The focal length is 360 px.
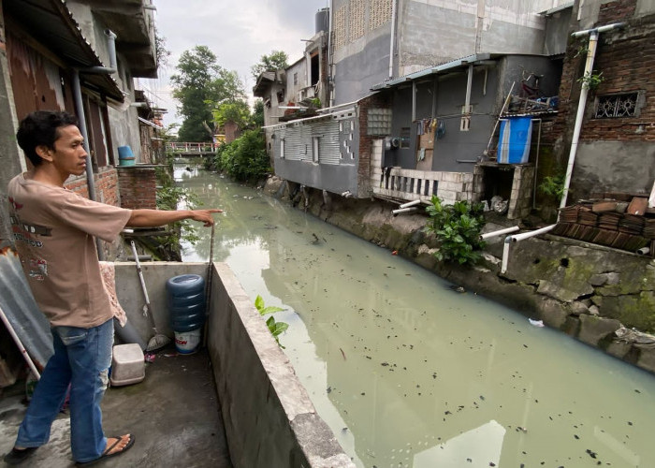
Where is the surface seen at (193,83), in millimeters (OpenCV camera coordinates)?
(-14826, -16582, 39375)

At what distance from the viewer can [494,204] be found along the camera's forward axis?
25.0ft

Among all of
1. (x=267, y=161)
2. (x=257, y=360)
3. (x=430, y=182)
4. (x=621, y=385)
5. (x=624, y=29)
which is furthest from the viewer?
(x=267, y=161)

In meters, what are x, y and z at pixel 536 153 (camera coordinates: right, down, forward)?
(4.13, -1.60, 7.05)

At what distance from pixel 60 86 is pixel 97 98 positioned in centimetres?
179

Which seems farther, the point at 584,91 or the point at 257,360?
the point at 584,91

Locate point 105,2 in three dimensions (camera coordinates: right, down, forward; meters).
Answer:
(-4.02, -4.19, 6.45)

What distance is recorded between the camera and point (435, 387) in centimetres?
451

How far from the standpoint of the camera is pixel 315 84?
1662cm

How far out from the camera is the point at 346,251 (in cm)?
1012

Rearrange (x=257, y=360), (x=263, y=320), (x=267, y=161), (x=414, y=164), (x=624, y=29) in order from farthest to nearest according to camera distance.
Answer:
(x=267, y=161) > (x=414, y=164) > (x=624, y=29) > (x=263, y=320) > (x=257, y=360)

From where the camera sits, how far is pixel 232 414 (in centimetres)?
225

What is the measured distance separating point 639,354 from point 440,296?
306 centimetres

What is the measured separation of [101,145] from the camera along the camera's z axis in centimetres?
542

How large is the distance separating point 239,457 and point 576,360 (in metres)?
5.03

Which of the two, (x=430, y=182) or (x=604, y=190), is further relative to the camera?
(x=430, y=182)

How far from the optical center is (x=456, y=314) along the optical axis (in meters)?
6.40

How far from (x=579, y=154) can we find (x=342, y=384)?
18.4 feet

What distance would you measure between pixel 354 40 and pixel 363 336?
449 inches

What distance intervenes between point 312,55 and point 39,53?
14801mm

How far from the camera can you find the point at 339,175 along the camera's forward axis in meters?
11.6

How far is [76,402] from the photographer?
6.24ft
